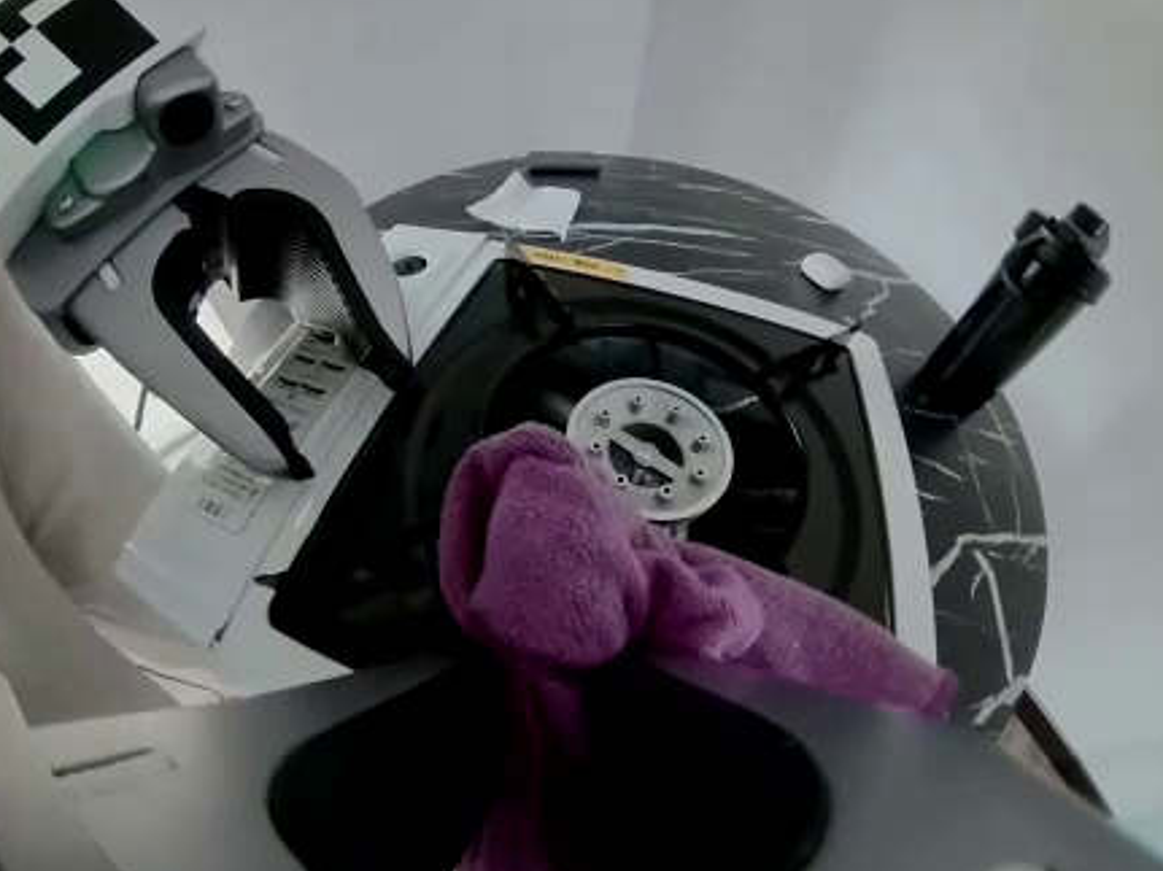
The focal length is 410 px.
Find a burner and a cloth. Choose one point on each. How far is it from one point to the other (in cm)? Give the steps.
Burner: pixel (648, 440), depth ≈ 17.1 cm
Cloth: pixel (554, 548), depth ≈ 9.4 cm
Gap across the image ≈ 4.9 cm
Depth gap = 17.1 - 9.4 = 7.7 cm
Distance = sqrt(gap across the image^2 + depth gap^2) = sqrt(4.9^2 + 7.7^2) = 9.1 cm
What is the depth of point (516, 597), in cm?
9.1
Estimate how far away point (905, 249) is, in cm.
57.6
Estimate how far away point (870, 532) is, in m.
0.14
